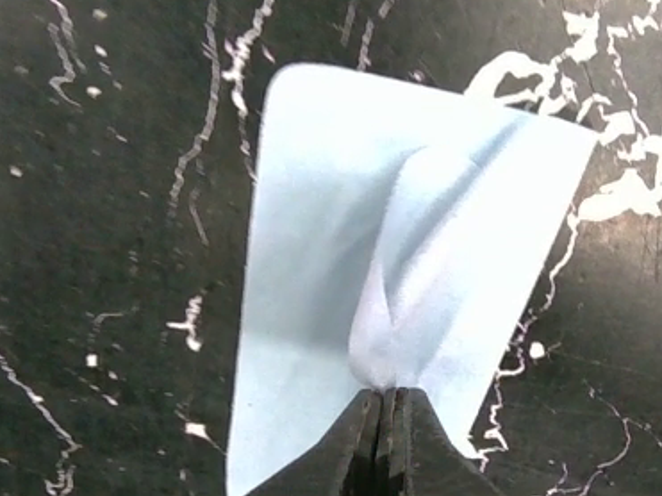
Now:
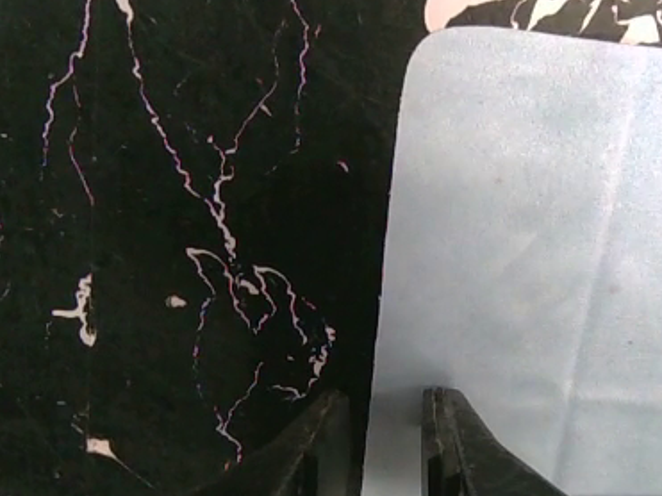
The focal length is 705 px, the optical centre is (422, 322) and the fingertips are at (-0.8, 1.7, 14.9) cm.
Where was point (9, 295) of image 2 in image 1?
[137, 311]
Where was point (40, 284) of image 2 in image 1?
[160, 303]
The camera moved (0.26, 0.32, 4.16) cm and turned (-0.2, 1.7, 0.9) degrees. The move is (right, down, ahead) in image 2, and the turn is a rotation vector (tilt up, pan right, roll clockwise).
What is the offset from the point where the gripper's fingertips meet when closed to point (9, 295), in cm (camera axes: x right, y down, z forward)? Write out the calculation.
Match in image 1: (137, 311)
Lens distortion: small
With the camera's turn undone = (137, 311) rotated by (0.2, -1.7, -0.9) degrees = (112, 313)
Shift in x = 112 − 9 = 103 px
Pixels from centre = 112 − 422 = -310 px
Depth = (focal length × move right − pixels from centre × move ahead) ÷ shift = (705 × 0.26 − (-310) × 4.16) ÷ 103 = (183.3 − (-1289.6)) ÷ 103 = 1472.9 ÷ 103 = 14.3 cm
Right of the camera = (x − centre x) × depth ÷ focal length = (9 − 422) × 14.3 ÷ 705 = -8.4 cm
Down from the camera = (y − centre y) × depth ÷ focal length = (295 − 322) × 14.3 ÷ 705 = -0.5 cm
From the fingertips = (right, down, depth) − fingertips = (-8.4, -0.5, 14.3) − (-0.8, 1.7, 14.9) = (-7.6, -2.2, -0.6) cm
Between the fingers? no
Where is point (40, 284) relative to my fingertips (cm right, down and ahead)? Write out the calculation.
Match in image 1: (160, 303)
Lens distortion: small
With the camera's turn undone = (160, 303) rotated by (0.2, -1.7, -0.9) degrees = (136, 305)
Shift in x = 136 − 40 = 96 px
Pixels from centre = 136 − 422 = -286 px
Depth = (focal length × move right − pixels from centre × move ahead) ÷ shift = (705 × 0.26 − (-286) × 4.16) ÷ 96 = (183.3 − (-1189.76)) ÷ 96 = 1373.06 ÷ 96 = 14.3 cm
Right of the camera = (x − centre x) × depth ÷ focal length = (40 − 422) × 14.3 ÷ 705 = -7.7 cm
Down from the camera = (y − centre y) × depth ÷ focal length = (284 − 322) × 14.3 ÷ 705 = -0.8 cm
From the fingertips = (right, down, depth) − fingertips = (-7.7, -0.8, 14.3) − (-0.8, 1.7, 14.9) = (-6.9, -2.5, -0.6) cm
Between the fingers? no
